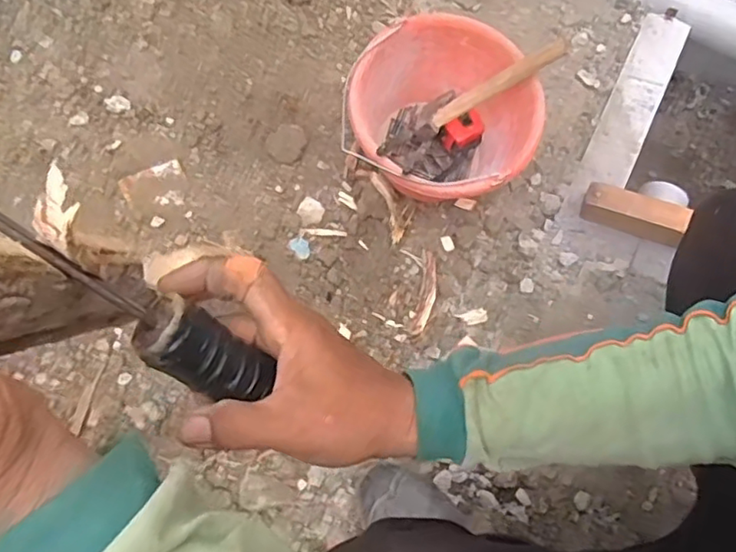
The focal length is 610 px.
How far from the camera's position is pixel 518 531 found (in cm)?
75.5

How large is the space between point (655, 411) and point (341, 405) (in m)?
0.184

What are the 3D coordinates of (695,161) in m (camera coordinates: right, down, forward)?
(1.345, -0.470, 2.408)

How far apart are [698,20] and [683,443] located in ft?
2.770

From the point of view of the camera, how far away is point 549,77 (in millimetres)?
924

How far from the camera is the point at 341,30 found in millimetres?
966

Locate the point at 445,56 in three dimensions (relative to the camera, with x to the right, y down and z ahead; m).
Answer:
(0.107, -0.298, 0.827)

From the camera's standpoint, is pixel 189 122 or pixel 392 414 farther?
pixel 189 122

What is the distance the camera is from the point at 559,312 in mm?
831

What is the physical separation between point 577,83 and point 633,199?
236mm

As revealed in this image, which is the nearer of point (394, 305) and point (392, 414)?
point (392, 414)

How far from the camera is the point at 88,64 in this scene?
82.4cm

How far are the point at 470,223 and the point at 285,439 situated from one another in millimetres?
602

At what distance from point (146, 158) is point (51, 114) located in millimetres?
129

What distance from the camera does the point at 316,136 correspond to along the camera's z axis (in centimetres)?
88.2

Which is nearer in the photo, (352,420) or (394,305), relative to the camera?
(352,420)

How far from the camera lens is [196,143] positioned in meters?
0.830

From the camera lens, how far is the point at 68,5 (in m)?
0.851

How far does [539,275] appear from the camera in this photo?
0.849 meters

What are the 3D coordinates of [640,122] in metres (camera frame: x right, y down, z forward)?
(0.413, -0.233, 0.897)

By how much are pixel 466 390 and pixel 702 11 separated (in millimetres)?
902
